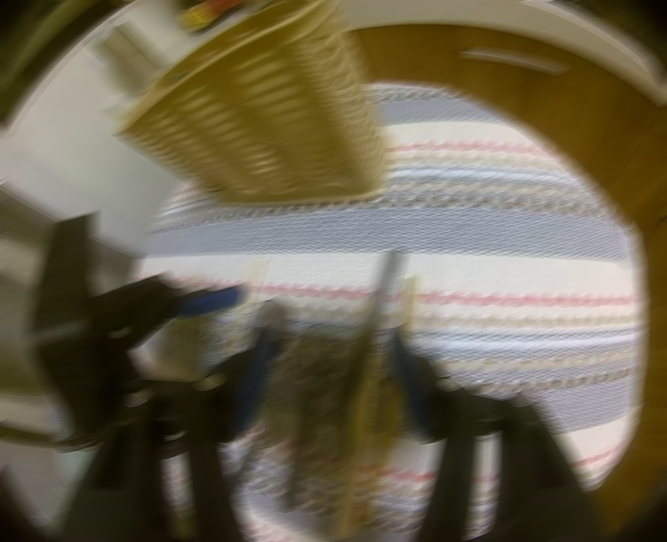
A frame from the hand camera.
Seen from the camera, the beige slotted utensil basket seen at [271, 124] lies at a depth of 5 inches.
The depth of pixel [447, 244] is 6 inches.
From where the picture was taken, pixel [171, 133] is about 5 inches away.
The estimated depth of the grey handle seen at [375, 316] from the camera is 7 inches.
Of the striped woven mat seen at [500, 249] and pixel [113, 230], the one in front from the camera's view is the striped woven mat seen at [500, 249].
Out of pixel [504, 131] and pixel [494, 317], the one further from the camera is pixel [504, 131].
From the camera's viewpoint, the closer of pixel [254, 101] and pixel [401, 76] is pixel [254, 101].
